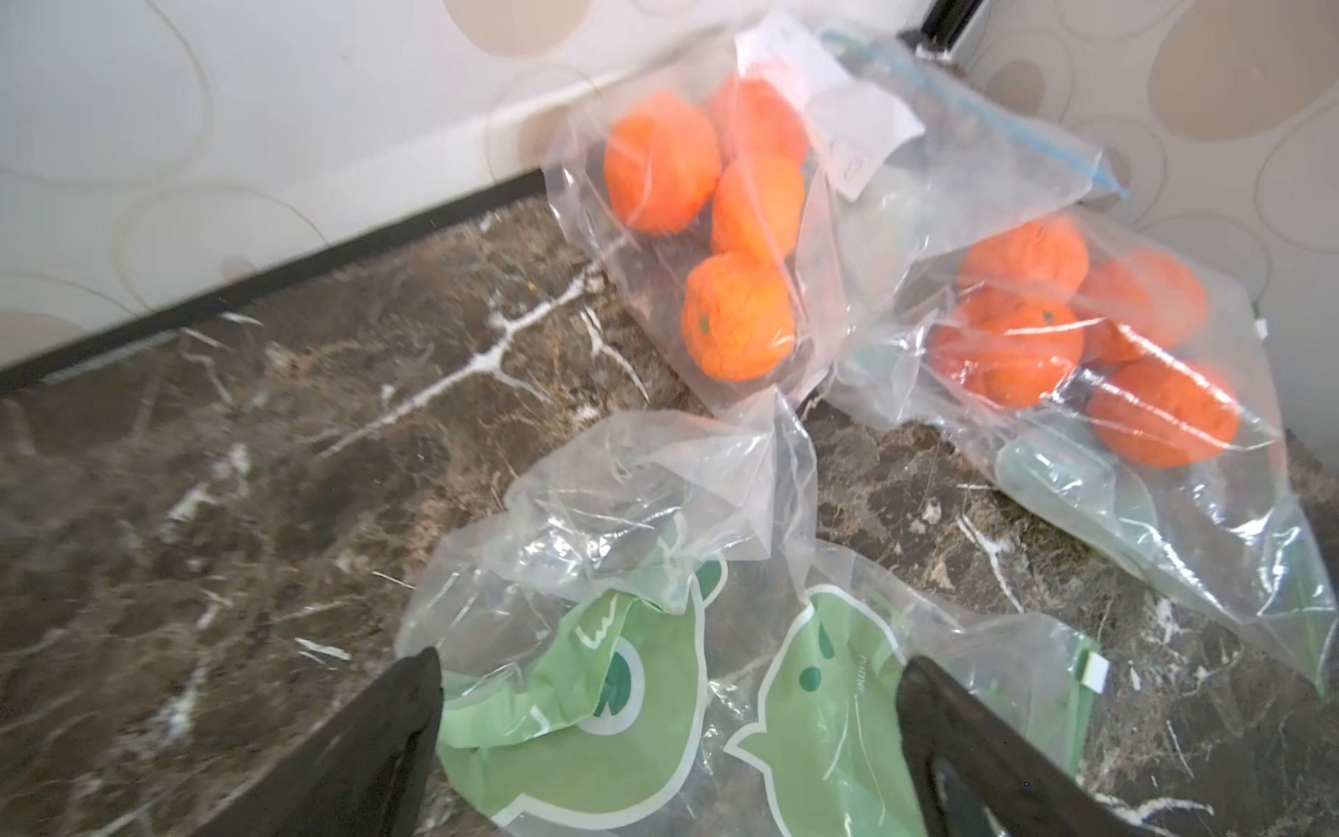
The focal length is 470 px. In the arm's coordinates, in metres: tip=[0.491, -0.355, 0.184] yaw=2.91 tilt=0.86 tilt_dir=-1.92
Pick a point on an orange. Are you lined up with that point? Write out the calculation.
Orange: at (662, 155)
Going straight down, the gripper lands at: (624, 644)
Error right in the picture: about 0.010 m
Error up in the picture: about 0.239 m
Picture right, in the arm's axes = (cos(yaw), sin(yaw)) = (cos(2.91), sin(2.91)) = (-0.973, 0.230)
Picture up, in the arm's axes = (-sin(yaw), cos(yaw)) = (-0.230, -0.973)
Move = error right * picture right + error up * picture up = 0.010 * (-0.973, 0.230) + 0.239 * (-0.230, -0.973) = (-0.065, -0.230) m
Target = tip + move = (0.491, -0.355) + (-0.065, -0.230) = (0.426, -0.585) m
Distance to move = sqrt((-0.065)^2 + (-0.230)^2) = 0.239 m
Lined up (within 0.02 m)? 0.239 >= 0.02, so no
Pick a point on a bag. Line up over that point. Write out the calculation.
Bag: at (1076, 350)
Going straight down, the gripper lands at: (624, 644)
Error right in the picture: about 0.253 m
Error up in the picture: about 0.145 m
Picture right, in the arm's axes = (cos(yaw), sin(yaw)) = (cos(2.91), sin(2.91)) = (-0.973, 0.230)
Picture up, in the arm's axes = (-sin(yaw), cos(yaw)) = (-0.230, -0.973)
Move = error right * picture right + error up * picture up = 0.253 * (-0.973, 0.230) + 0.145 * (-0.230, -0.973) = (-0.280, -0.083) m
Target = tip + move = (0.491, -0.355) + (-0.280, -0.083) = (0.211, -0.438) m
Distance to move = sqrt((-0.280)^2 + (-0.083)^2) = 0.292 m
Lined up to begin with (within 0.02 m)? 0.292 >= 0.02, so no
